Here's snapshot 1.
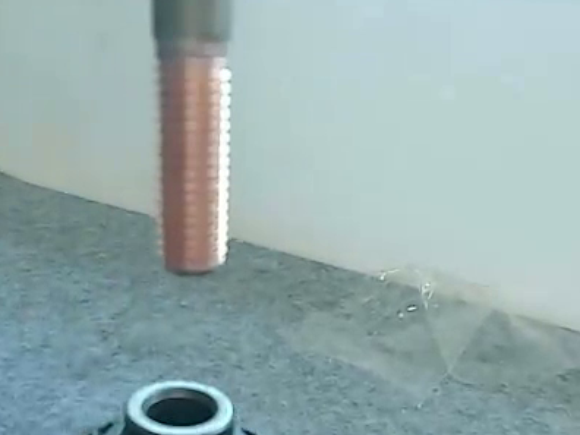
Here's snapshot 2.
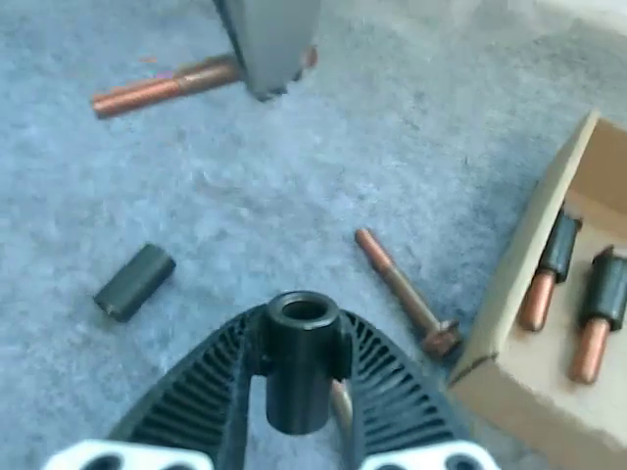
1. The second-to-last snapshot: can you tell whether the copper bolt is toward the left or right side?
left
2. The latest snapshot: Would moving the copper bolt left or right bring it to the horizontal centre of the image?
left
